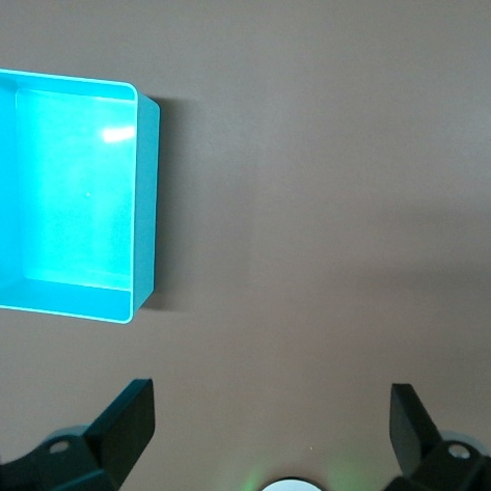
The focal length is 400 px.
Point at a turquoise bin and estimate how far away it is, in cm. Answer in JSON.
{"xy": [60, 149], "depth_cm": 61.6}
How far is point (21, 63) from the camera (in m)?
0.591
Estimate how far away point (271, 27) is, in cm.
56.8
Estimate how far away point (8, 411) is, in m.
0.720
